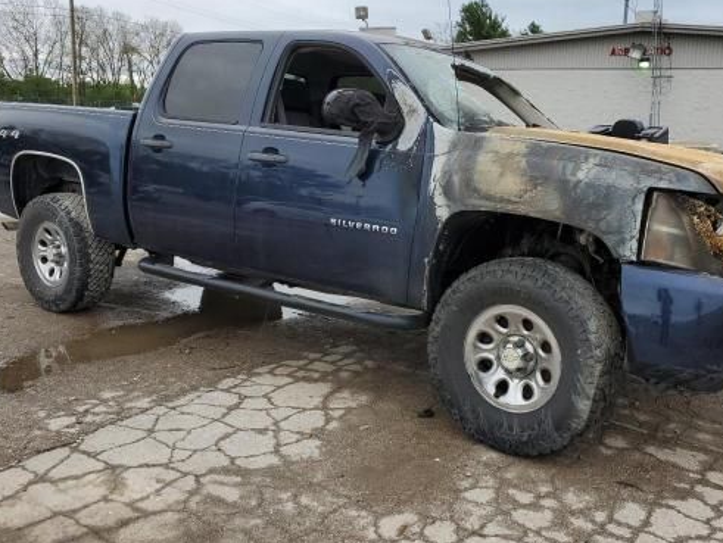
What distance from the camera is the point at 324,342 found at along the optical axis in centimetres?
542

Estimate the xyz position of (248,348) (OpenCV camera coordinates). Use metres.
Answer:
(-0.75, 0.50, 5.27)

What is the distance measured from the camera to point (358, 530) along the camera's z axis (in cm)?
299

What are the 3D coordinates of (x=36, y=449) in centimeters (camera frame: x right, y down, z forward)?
(-146, 80, 364)

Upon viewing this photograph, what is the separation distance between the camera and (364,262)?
4.09 metres

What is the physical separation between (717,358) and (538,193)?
1.01 metres

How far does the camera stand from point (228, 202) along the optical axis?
4.58 m

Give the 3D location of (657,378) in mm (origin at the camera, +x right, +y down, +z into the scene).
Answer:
(1260, 457, 3328)

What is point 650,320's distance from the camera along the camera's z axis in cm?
321

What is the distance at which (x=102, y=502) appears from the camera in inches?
125

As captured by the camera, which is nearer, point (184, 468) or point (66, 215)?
point (184, 468)

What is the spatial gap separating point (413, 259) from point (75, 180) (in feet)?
9.95

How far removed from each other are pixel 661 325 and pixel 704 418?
1.29 meters

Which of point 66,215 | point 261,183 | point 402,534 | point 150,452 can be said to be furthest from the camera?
point 66,215

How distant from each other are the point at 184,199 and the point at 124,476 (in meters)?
1.92

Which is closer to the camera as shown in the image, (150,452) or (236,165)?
(150,452)

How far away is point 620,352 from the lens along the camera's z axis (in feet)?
11.4

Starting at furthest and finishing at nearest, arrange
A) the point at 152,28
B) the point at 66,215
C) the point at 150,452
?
the point at 152,28 → the point at 66,215 → the point at 150,452

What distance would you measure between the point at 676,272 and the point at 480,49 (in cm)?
2570

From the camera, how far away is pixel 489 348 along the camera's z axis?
3.66 m

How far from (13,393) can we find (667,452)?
3.40 meters

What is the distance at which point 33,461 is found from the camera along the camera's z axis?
3.52 metres

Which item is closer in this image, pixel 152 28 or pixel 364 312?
pixel 364 312
